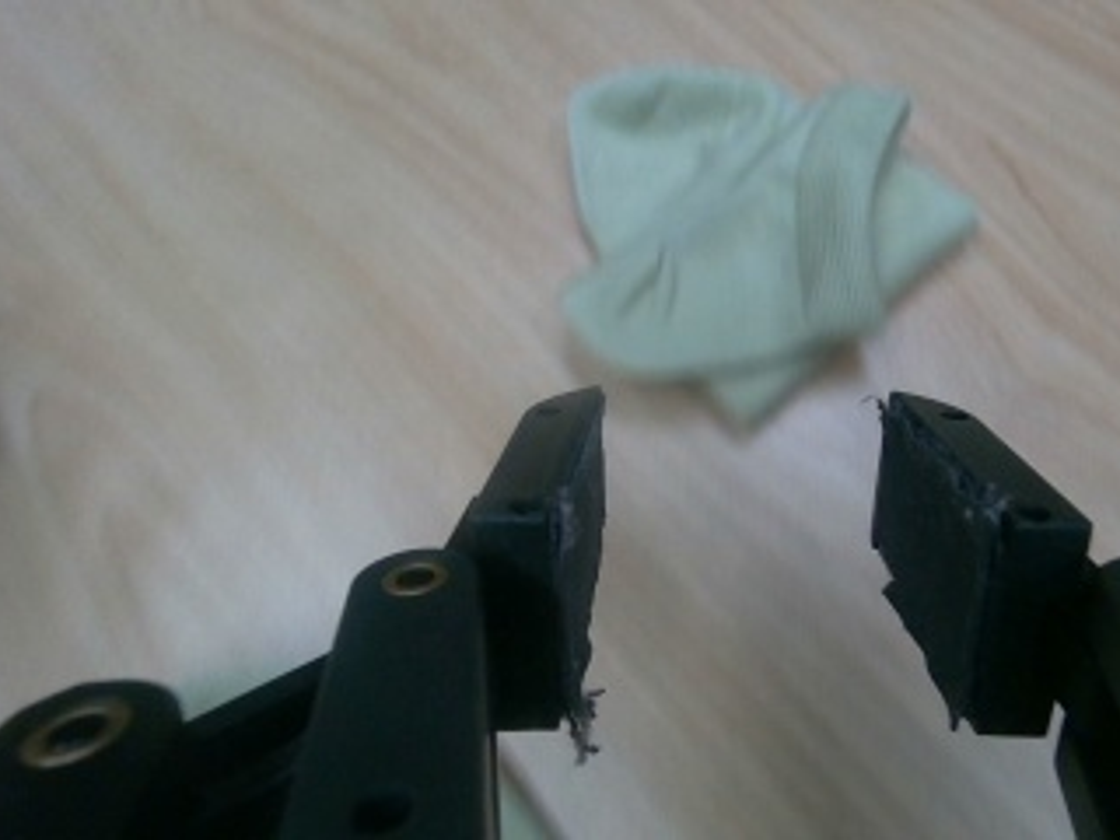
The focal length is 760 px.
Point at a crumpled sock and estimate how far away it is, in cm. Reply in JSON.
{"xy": [750, 236], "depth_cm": 18.1}
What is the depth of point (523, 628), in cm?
7.8
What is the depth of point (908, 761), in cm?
14.8
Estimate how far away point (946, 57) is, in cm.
21.4
